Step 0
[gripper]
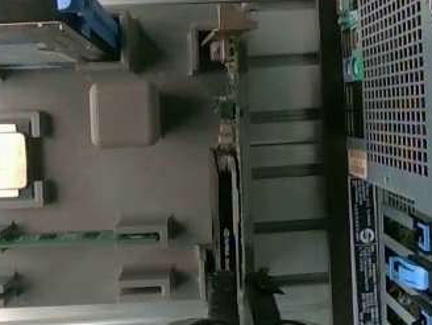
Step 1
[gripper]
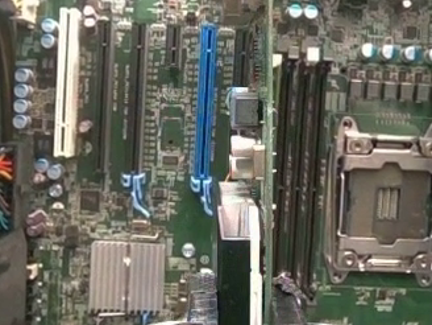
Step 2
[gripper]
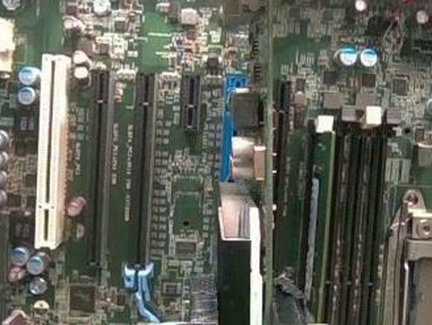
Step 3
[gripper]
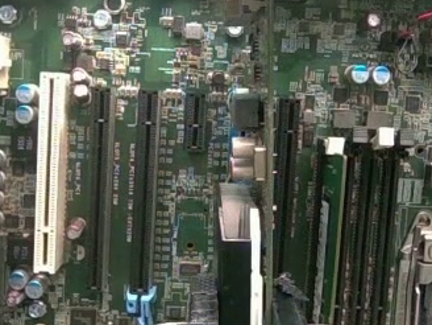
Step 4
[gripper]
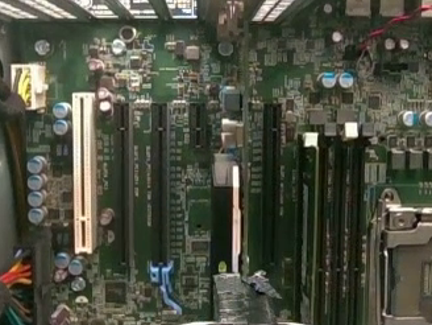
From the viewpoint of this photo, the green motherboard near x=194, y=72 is 0.28 m away.
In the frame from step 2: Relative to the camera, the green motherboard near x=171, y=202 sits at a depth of 0.25 m.
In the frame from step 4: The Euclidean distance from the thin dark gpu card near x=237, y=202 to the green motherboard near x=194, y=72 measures 0.10 m.
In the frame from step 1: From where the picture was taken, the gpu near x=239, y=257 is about 0.13 m away.
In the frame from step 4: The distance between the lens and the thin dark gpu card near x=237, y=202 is 0.22 m.
